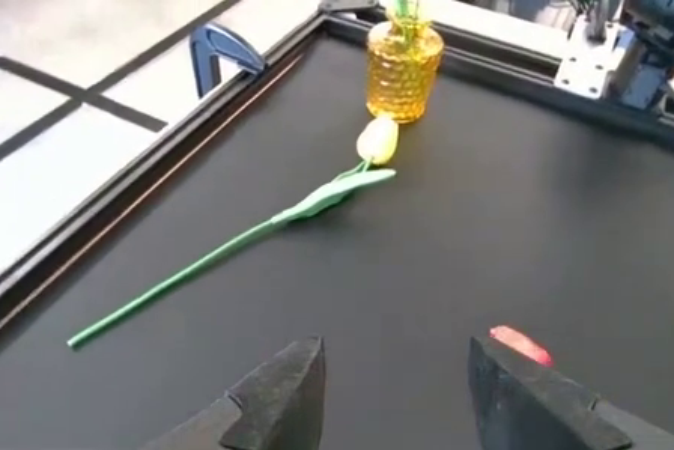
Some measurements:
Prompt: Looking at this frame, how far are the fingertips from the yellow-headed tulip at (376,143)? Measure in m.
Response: 0.356 metres in a straight line.

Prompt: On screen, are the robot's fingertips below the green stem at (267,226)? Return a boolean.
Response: True.

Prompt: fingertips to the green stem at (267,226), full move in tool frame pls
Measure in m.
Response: It's 0.085 metres left, 0.042 metres down and 0.288 metres forward in the gripper's frame.

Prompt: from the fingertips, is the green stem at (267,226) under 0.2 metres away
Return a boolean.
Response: False

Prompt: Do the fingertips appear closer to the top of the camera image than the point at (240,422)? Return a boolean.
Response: True.

